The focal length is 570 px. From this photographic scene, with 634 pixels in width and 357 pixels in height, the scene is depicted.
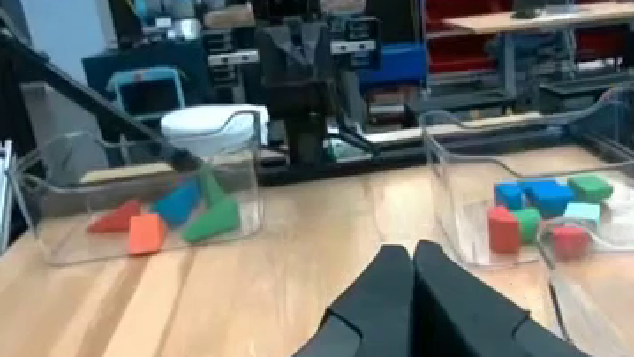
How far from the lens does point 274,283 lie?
51.7cm

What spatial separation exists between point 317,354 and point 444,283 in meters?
0.028

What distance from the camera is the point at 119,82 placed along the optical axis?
2535mm

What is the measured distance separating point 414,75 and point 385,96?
0.222m

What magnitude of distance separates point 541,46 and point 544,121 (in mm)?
2901

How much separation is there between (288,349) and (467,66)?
11.480ft

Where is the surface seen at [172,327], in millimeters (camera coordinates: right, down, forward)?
(-116, 121, 476)

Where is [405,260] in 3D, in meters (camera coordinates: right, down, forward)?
(0.015, 0.014, 0.096)

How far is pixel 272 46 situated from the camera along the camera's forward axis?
56.2 centimetres

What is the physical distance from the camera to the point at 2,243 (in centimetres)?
68.0

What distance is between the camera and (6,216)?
0.694 m

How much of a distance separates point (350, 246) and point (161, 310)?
0.604 feet

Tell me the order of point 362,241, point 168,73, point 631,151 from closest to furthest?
point 362,241 → point 631,151 → point 168,73

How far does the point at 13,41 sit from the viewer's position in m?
0.689

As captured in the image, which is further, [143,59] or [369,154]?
[143,59]

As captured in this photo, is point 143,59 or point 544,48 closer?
point 143,59

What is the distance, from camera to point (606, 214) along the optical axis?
1.803 feet

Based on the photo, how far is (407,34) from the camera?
405.2 centimetres

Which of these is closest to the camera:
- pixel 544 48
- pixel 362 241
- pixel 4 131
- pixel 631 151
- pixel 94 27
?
pixel 362 241

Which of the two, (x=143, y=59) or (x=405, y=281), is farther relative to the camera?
(x=143, y=59)

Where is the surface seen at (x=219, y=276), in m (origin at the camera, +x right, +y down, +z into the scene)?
(-0.090, 0.092, 0.547)

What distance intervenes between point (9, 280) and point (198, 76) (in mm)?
2025

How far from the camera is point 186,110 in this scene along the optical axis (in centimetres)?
239.8
